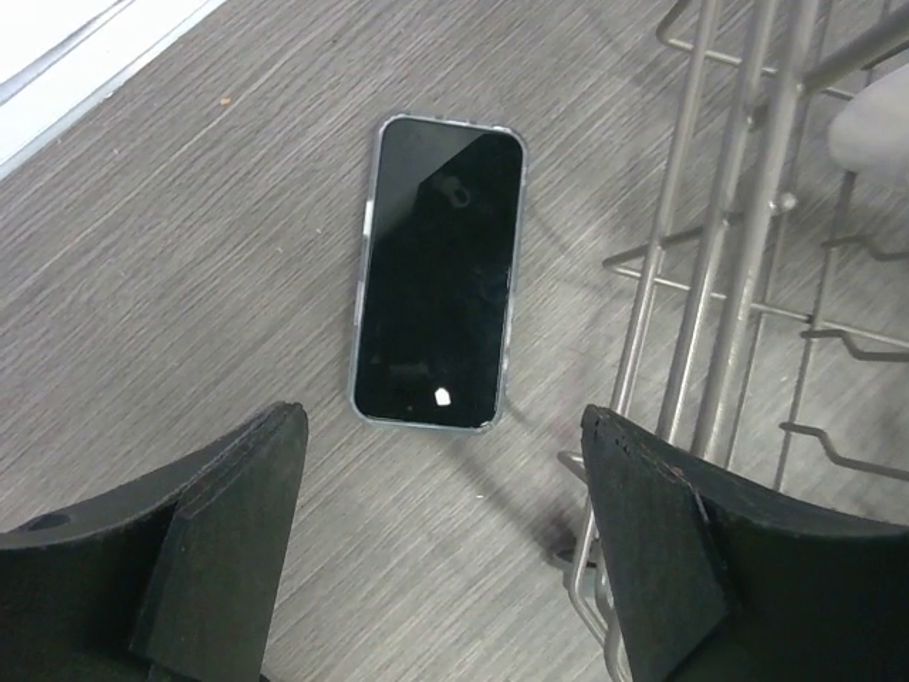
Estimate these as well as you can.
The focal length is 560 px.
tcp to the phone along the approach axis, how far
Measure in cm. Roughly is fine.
Approx. 12 cm.

